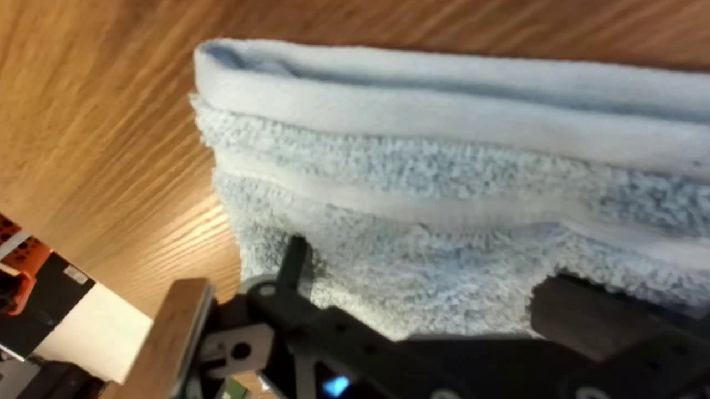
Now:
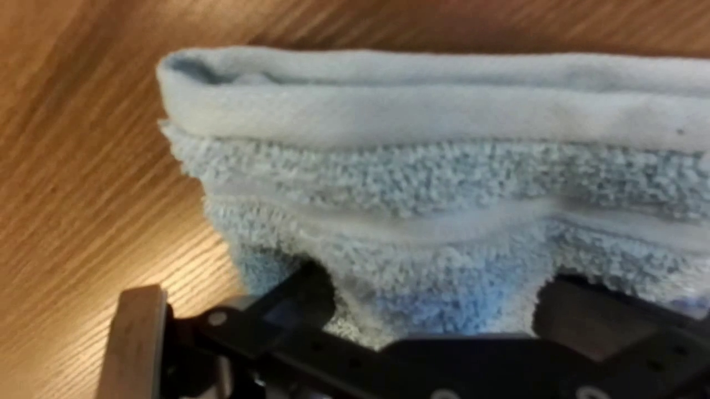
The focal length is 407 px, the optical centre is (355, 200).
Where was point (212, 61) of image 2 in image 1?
moved
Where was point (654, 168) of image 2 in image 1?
moved
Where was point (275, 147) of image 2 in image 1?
moved
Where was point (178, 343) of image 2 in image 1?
on the gripper
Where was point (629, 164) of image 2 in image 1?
moved
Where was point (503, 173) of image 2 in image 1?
moved
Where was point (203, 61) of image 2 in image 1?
moved
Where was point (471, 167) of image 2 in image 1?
moved
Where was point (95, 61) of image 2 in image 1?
out of view
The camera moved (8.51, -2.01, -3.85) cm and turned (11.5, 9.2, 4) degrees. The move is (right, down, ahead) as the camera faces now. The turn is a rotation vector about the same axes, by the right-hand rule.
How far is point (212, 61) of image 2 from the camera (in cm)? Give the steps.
Same point in image 1: it moved, so can't triangulate
Estimated depth ≈ 11.1 cm
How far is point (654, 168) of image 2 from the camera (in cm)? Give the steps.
Same point in image 1: it moved, so can't triangulate
Estimated depth ≈ 10.3 cm
